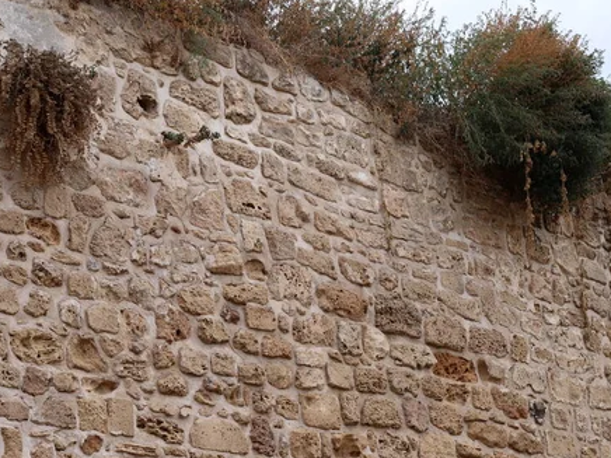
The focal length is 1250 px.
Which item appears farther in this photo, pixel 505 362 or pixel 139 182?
pixel 505 362

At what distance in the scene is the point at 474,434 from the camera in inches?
263

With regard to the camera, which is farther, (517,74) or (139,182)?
(517,74)

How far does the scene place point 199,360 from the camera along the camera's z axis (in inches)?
220

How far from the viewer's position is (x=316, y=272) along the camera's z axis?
624 centimetres

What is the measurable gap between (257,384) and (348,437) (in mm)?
593

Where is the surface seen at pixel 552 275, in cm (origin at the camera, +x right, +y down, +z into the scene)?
(153, 29, 767)

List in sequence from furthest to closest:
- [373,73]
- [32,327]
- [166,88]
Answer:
[373,73] → [166,88] → [32,327]

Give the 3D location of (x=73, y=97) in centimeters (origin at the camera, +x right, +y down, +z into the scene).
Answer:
(-98, -56, 532)

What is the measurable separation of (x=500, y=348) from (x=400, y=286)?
82 centimetres

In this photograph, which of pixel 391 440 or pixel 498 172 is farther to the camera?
pixel 498 172

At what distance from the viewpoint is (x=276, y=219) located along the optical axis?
20.3 ft

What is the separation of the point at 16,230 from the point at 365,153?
2.27 meters

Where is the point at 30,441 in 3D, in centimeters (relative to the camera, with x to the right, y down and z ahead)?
(-108, 83, 492)

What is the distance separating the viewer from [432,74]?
24.2 ft

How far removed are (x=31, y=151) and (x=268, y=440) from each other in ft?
5.49

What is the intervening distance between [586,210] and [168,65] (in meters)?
3.33

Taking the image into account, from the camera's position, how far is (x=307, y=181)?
641 centimetres

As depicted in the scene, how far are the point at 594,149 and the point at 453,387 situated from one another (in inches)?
69.6

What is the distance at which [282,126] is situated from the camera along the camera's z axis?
642 centimetres

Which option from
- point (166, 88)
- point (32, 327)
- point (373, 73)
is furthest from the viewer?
point (373, 73)

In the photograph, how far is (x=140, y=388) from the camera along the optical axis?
5.35 metres

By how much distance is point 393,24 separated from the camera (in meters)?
7.20
